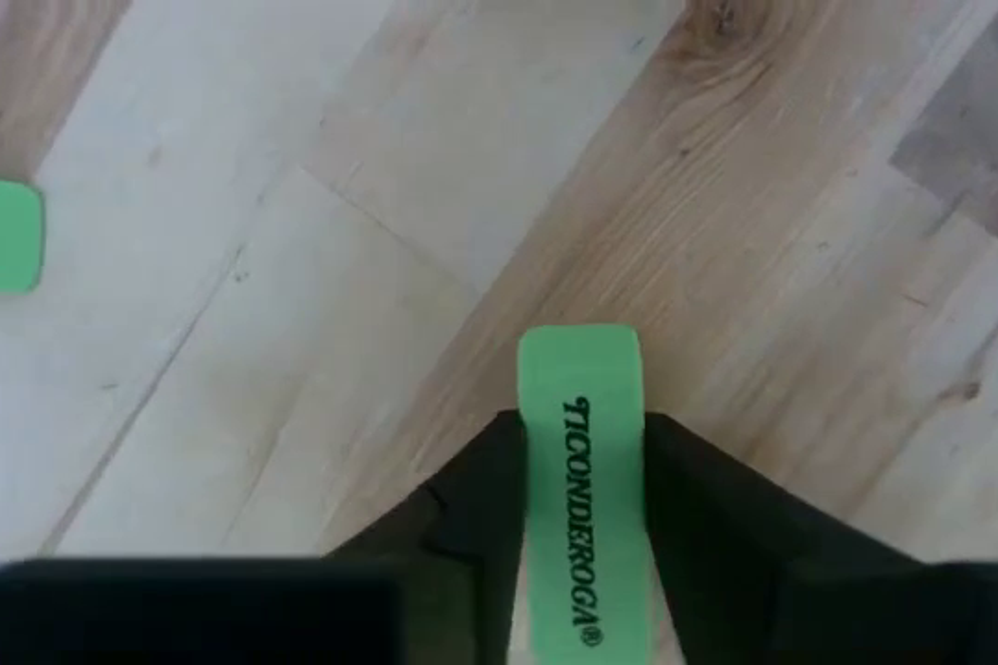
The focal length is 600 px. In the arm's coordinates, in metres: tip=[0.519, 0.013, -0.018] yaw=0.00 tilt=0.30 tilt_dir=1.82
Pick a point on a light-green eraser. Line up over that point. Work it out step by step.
Light-green eraser: at (579, 399)
Spot straight below the gripper: (585, 435)
Error right in the image: about -0.001 m
Error up in the image: about 0.009 m
Image right, in the arm's axes = (cos(yaw), sin(yaw)) = (cos(0.00), sin(0.00)) = (1.000, 0.000)
Image up, in the arm's axes = (-sin(yaw), cos(yaw)) = (0.000, 1.000)
Move = error right * image right + error up * image up = -0.001 * (1.000, 0.000) + 0.009 * (0.000, 1.000) = (-0.001, 0.009) m
Goal = tip + move = (0.519, 0.013) + (-0.001, 0.009) = (0.518, 0.022) m
Distance to move = sqrt((-0.001)^2 + 0.009^2) = 0.009 m
Lined up before the move (within 0.02 m)? 0.009 < 0.02, so yes
